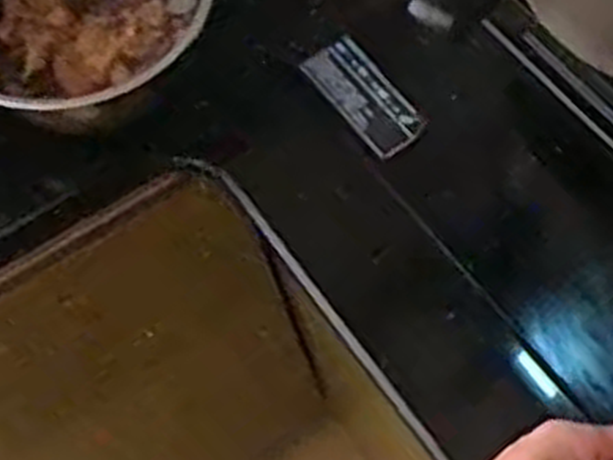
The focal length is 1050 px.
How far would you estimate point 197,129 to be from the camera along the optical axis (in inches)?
30.79

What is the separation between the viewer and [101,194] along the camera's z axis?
0.797 meters

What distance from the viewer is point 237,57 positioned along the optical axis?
75.2cm

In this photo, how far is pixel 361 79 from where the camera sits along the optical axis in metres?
0.759

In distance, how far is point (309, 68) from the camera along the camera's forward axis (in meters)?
0.753

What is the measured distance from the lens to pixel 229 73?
2.488ft

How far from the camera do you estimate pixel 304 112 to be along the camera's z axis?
0.758m
